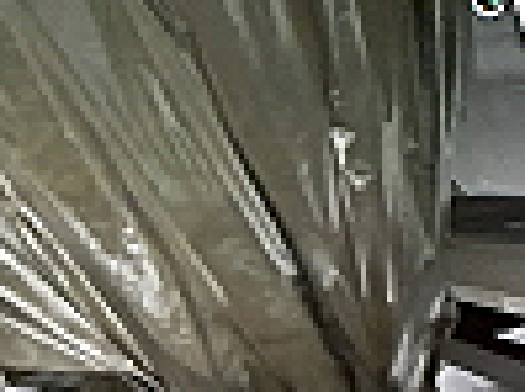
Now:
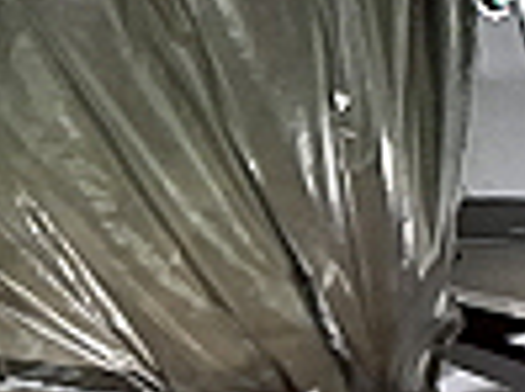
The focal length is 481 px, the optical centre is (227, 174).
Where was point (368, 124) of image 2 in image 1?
moved
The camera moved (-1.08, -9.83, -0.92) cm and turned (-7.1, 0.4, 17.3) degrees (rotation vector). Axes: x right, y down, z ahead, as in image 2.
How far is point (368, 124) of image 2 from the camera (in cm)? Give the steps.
Match in image 1: it moved, so can't triangulate
Estimated depth ≈ 13.9 cm
